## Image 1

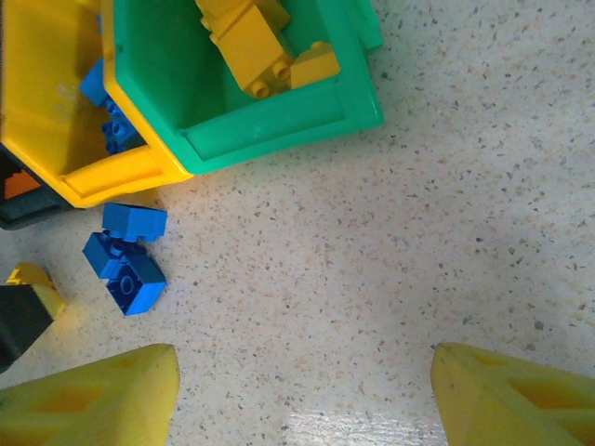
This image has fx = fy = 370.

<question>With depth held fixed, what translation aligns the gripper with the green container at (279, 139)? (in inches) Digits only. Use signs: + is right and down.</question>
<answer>[-0.5, -1.1]</answer>
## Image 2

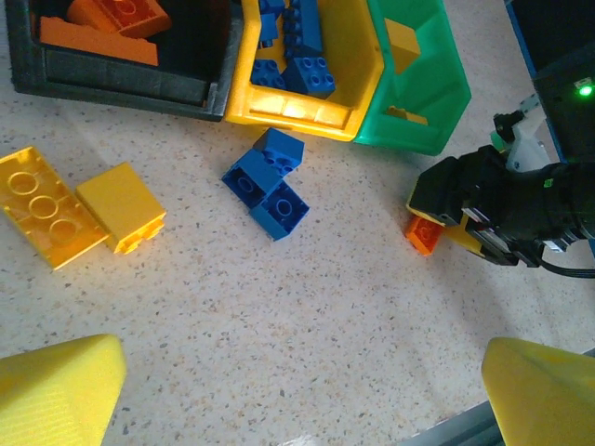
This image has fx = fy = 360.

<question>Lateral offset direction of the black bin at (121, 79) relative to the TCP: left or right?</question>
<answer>left</answer>
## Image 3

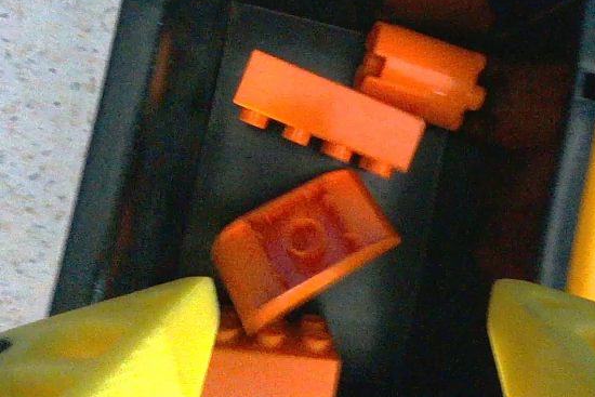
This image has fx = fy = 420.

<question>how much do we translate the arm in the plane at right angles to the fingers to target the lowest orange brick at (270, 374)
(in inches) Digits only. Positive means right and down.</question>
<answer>[-1.0, 2.2]</answer>
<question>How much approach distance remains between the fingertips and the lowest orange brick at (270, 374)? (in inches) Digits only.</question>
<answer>0.8</answer>
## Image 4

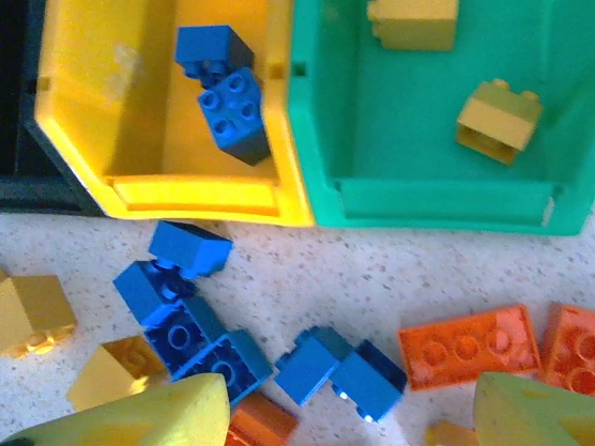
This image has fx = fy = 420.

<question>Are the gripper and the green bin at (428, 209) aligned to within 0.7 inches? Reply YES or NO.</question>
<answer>NO</answer>
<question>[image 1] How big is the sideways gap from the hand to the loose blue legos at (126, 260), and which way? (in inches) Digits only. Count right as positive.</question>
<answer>-5.0</answer>
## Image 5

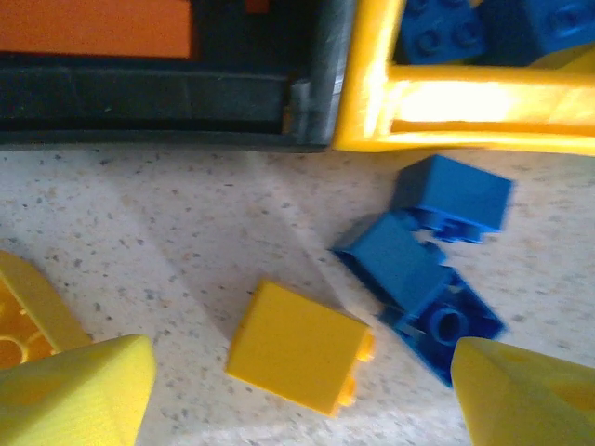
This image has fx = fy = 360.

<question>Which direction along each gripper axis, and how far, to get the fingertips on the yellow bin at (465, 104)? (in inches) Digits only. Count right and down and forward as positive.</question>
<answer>[2.0, -2.1, 2.1]</answer>
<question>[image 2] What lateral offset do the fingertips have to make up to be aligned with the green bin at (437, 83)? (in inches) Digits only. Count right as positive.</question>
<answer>5.5</answer>
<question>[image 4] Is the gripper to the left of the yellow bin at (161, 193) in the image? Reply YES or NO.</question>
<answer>NO</answer>
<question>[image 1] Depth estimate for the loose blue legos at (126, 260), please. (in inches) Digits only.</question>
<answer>10.4</answer>
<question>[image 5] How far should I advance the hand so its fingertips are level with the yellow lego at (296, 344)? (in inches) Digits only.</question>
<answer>0.8</answer>
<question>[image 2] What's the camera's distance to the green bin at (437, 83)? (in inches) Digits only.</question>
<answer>14.9</answer>
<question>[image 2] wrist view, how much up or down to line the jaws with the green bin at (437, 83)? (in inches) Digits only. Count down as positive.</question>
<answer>-1.2</answer>
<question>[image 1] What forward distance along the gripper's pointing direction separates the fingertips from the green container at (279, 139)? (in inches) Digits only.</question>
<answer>4.8</answer>
